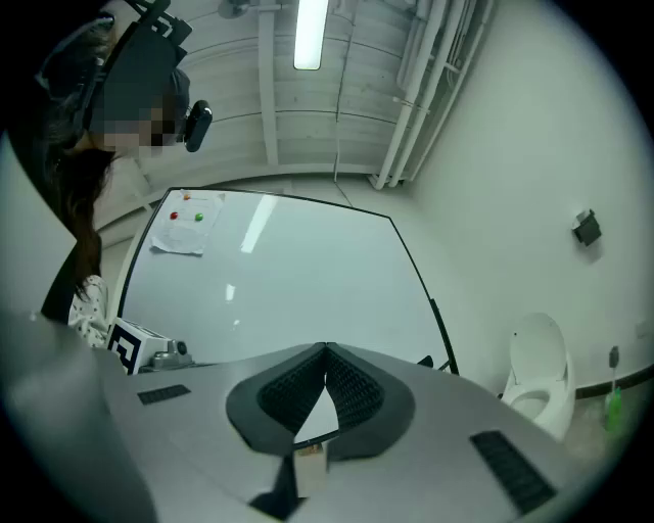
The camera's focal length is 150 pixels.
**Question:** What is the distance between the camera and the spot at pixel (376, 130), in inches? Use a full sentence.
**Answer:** The spot at pixel (376, 130) is at a depth of 53.7 in.

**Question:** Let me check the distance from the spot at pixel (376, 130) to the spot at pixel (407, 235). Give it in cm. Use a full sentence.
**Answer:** The 3D distance between the spot at pixel (376, 130) and the spot at pixel (407, 235) comes to 123.1 cm.

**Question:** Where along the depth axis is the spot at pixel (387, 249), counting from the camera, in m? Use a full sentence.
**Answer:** The spot at pixel (387, 249) appears at a camera distance of 0.765 m.

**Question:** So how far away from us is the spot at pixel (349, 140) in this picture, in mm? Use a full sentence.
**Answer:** The z-distance from the camera to the spot at pixel (349, 140) is 1445 mm.

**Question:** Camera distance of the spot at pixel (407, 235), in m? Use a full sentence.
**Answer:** The spot at pixel (407, 235) lies at roughly 1.464 m from the camera.

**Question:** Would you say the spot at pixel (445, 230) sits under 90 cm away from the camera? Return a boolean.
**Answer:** false

